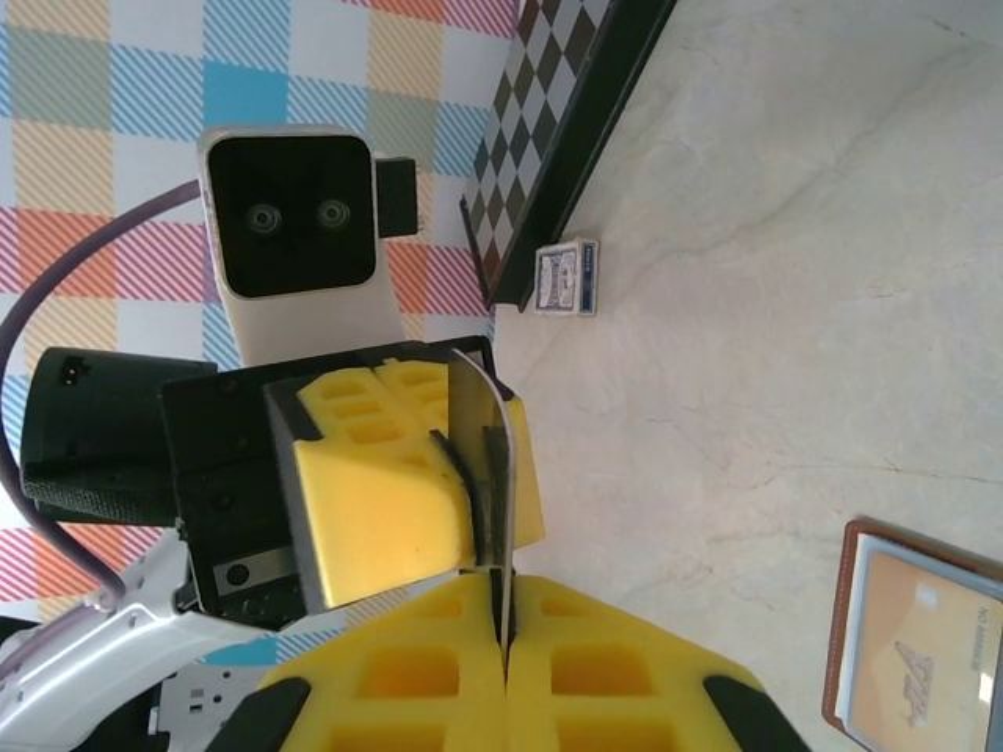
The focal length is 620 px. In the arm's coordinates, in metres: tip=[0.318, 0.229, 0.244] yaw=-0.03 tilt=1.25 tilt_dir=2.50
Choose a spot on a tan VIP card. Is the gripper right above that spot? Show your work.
Tan VIP card: at (925, 633)
Going straight down, the gripper lands: right of the picture
Error right in the picture ≈ -0.092 m
Error up in the picture ≈ -0.053 m
Picture right, in the arm's axes = (cos(yaw), sin(yaw)) = (cos(-0.03), sin(-0.03)) = (1.000, -0.030)
Picture up, in the arm's axes = (-sin(yaw), cos(yaw)) = (0.030, 1.000)
Move = error right * picture right + error up * picture up = -0.092 * (1.000, -0.030) + (-0.053) * (0.030, 1.000) = (-0.094, -0.050) m
Goal = tip + move = (0.318, 0.229) + (-0.094, -0.050) = (0.224, 0.179) m
Length of the move = sqrt((-0.094)^2 + (-0.050)^2) = 0.106 m
Lined up (within 0.02 m)? 0.106 >= 0.02, so no
